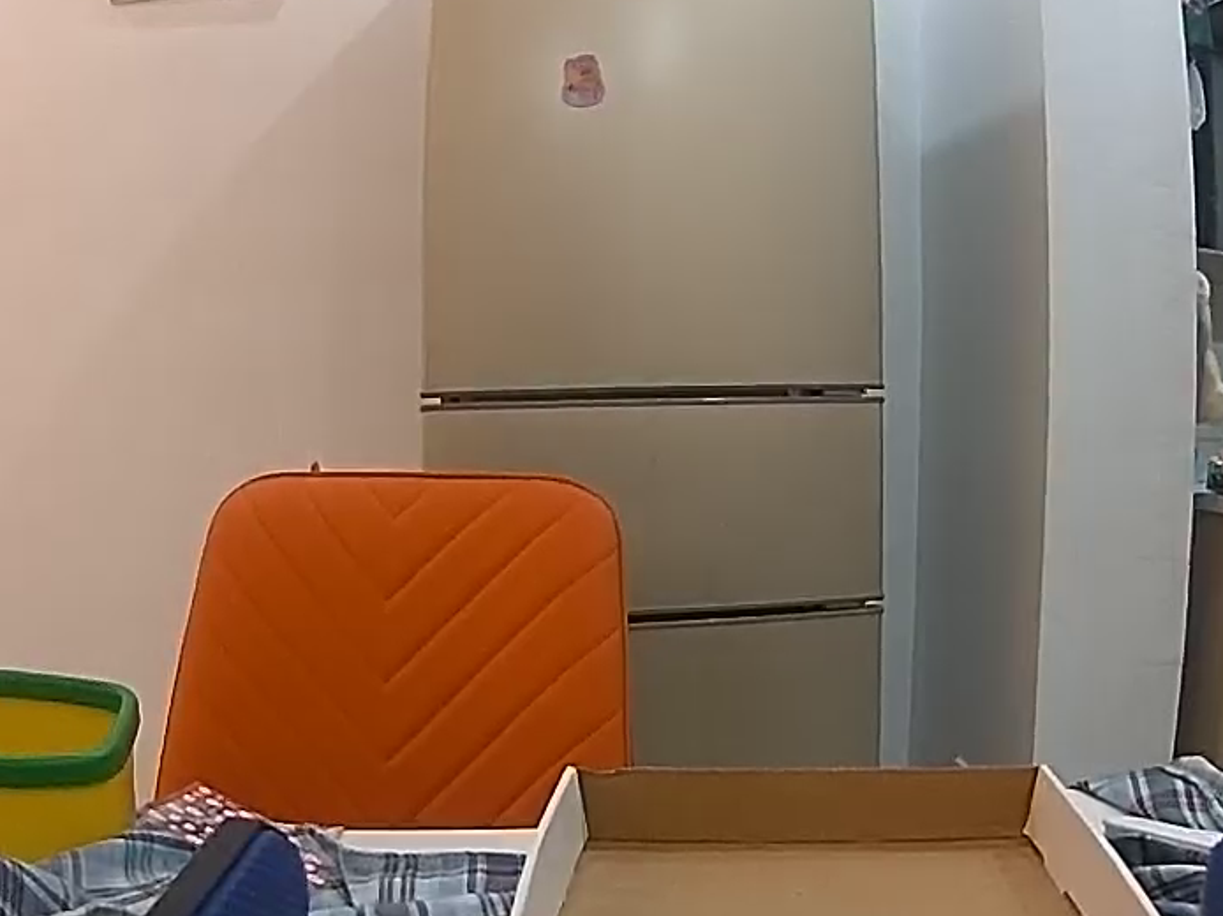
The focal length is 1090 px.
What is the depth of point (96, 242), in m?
1.479
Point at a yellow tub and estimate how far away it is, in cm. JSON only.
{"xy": [7, 760], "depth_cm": 37.0}
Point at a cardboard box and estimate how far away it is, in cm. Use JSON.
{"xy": [691, 911], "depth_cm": 45.8}
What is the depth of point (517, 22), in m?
1.108
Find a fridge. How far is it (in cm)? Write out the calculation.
Location: (652, 235)
Opposite edges: (425, 256), (880, 256)
Apparent size = 880 - 425 = 455 px
True size ≈ 51.5 cm
Distance from the camera = focal length * true size / apparent size = 1090 * 51.5 / 455 = 123.4 cm
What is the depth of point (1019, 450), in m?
1.478
